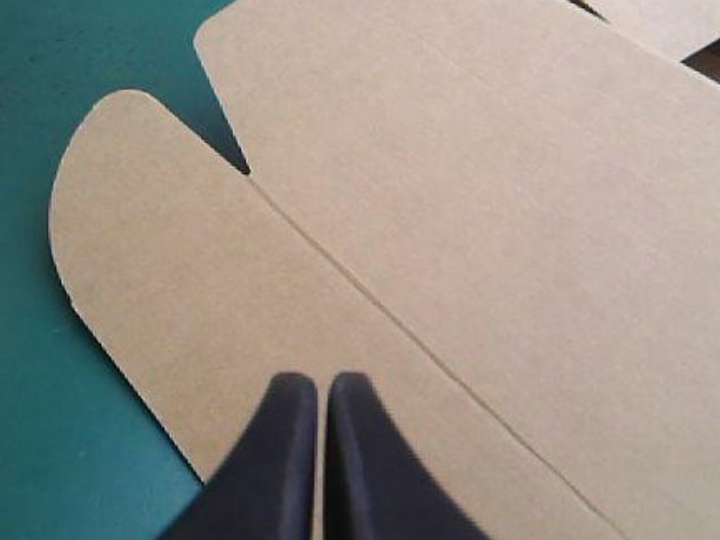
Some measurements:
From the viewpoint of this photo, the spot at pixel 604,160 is 374 mm away.
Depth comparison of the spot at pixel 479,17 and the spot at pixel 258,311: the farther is the spot at pixel 479,17.
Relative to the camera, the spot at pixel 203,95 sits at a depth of 488 mm.
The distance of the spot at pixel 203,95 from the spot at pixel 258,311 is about 185 mm.
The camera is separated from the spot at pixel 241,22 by 453 mm.
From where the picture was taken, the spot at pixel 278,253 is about 377 mm away.
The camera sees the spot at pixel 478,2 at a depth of 433 mm.
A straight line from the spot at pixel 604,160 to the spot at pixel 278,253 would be 153 mm long.
